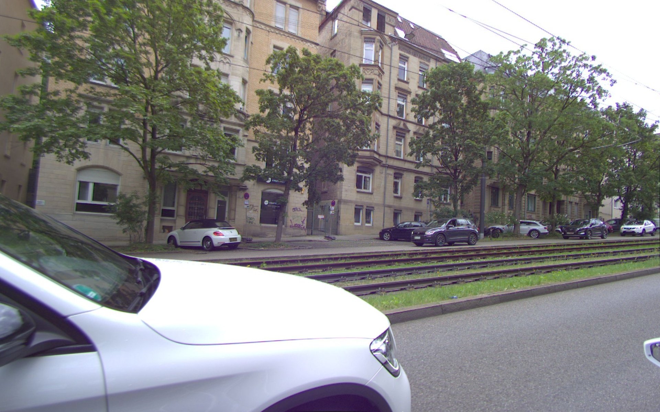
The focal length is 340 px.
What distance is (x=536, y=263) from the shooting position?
9354 mm

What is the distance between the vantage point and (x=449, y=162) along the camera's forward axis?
88.8ft

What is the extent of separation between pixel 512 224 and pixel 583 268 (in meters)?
21.8

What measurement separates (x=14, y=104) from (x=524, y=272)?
17.5 m

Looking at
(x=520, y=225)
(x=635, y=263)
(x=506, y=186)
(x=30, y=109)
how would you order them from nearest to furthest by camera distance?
(x=635, y=263), (x=30, y=109), (x=520, y=225), (x=506, y=186)

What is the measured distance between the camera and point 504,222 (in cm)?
3070

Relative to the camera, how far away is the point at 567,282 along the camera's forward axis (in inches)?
272

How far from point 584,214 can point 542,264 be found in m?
48.1

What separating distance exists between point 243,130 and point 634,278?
65.7 ft

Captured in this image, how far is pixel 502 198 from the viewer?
37335 millimetres

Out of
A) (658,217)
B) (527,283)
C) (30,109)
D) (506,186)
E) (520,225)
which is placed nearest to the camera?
(527,283)

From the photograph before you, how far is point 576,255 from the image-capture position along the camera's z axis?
1270 cm

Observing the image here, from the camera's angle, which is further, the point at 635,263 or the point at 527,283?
the point at 635,263

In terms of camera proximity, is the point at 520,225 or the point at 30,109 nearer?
the point at 30,109

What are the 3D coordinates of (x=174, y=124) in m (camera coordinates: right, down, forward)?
(-6.12, -3.13, 13.06)

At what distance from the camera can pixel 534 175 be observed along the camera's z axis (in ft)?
87.3

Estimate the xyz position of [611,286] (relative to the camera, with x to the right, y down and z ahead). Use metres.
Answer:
(5.66, 1.53, 6.86)

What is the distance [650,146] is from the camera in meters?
36.0

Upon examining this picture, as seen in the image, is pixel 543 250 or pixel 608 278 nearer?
pixel 608 278

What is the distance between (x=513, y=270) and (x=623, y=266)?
3.09 meters

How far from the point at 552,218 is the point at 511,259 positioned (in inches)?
1016

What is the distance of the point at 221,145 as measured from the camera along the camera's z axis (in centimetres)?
1425

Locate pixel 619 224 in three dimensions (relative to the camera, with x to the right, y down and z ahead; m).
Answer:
(29.29, 1.57, 34.50)
